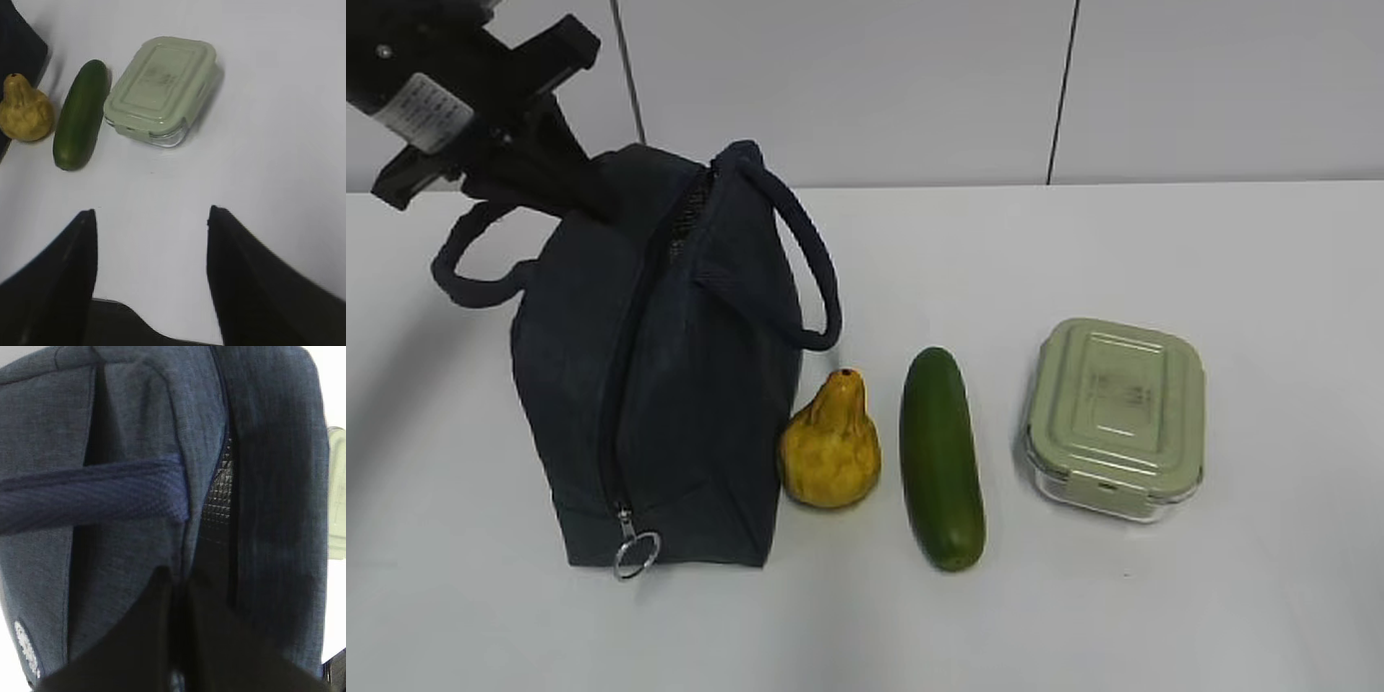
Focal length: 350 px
- What's the range from the camera to the surface at [224, 173]?
A) 24.2 cm
B) 64.4 cm
C) 39.5 cm
- C
- distance camera the cucumber seen at [81, 114]
A) 92.5 cm
B) 196.2 cm
C) 43.6 cm
D) 416.4 cm
- C
- Can you see whether the lunch box seen at [162, 88] or the surface at [87, 297] is farther from the camera?
A) the surface at [87, 297]
B) the lunch box seen at [162, 88]
- B
- The pear seen at [25, 111] is how far from the camera?
A) 43.1 cm
B) 62.9 cm
- A
- Between the lunch box seen at [162, 88] and the cucumber seen at [81, 114], what's the distance?
A) 11.2 cm
B) 5.4 cm
C) 23.0 cm
- A
